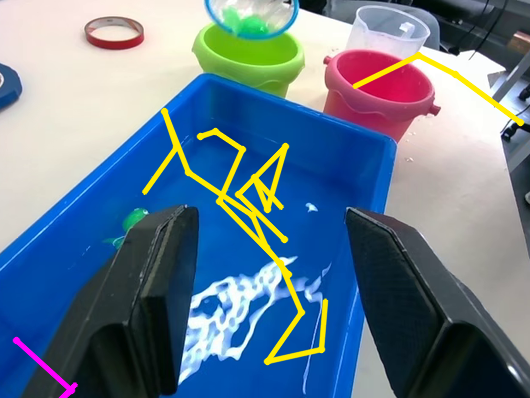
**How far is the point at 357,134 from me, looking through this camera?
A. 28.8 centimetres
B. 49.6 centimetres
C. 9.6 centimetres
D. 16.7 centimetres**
A. 28.8 centimetres

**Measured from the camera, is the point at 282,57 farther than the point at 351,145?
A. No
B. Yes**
B. Yes

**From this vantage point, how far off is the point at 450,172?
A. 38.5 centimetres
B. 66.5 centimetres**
A. 38.5 centimetres

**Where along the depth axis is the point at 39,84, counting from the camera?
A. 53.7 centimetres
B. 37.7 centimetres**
B. 37.7 centimetres

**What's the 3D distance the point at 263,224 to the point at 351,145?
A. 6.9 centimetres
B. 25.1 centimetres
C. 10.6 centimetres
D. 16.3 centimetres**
C. 10.6 centimetres

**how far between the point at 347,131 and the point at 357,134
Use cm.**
0.9 centimetres

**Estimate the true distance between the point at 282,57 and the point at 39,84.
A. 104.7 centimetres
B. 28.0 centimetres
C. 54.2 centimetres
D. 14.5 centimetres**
B. 28.0 centimetres

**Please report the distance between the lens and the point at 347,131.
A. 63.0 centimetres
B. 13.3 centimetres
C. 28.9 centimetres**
C. 28.9 centimetres

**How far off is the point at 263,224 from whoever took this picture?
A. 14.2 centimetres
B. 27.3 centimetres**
B. 27.3 centimetres

